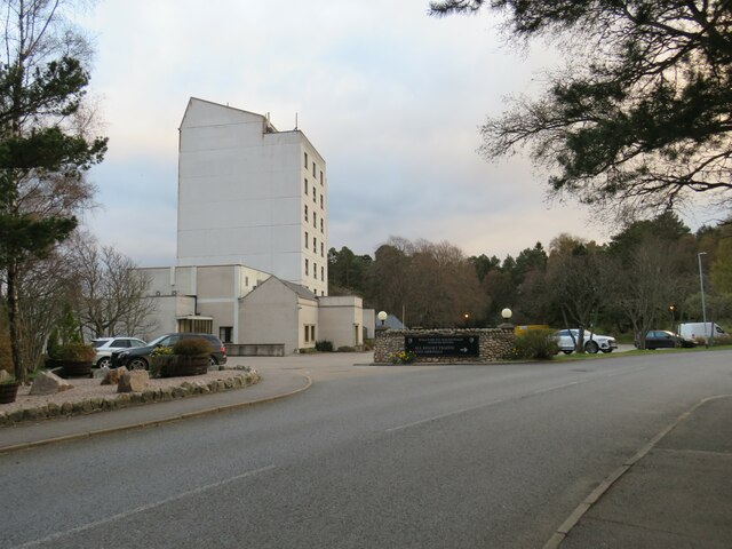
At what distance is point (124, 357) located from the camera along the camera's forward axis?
78.2 feet

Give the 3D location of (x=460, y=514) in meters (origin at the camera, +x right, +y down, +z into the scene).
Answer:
(0.86, 2.18, 5.29)

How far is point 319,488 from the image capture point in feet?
20.2

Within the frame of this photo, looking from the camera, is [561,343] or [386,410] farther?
[561,343]

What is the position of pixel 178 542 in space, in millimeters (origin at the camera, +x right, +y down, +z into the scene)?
(-1492, 2140, 4633)

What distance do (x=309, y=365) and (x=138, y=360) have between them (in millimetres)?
10342

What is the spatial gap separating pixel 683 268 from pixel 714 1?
66408mm

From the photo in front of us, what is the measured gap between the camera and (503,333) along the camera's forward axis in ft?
105

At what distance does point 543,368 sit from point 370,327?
44.0 m

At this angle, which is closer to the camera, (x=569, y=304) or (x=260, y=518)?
(x=260, y=518)

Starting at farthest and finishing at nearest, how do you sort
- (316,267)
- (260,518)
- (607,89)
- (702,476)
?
1. (316,267)
2. (607,89)
3. (702,476)
4. (260,518)

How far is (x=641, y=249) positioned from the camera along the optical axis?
43844 mm

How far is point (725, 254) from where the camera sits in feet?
180

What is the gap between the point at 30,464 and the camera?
8.05 m

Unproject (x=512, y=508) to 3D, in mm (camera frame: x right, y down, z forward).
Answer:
(1387, 2208, 5480)

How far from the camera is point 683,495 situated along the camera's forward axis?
5.85 meters

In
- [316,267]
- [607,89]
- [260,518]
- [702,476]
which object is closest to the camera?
[260,518]

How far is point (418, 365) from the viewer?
3088 cm

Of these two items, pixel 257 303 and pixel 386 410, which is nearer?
pixel 386 410

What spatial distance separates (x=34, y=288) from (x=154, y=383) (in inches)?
400

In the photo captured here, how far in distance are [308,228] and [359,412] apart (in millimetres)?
49074

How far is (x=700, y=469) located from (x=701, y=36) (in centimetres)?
518

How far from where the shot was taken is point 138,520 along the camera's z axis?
5219mm
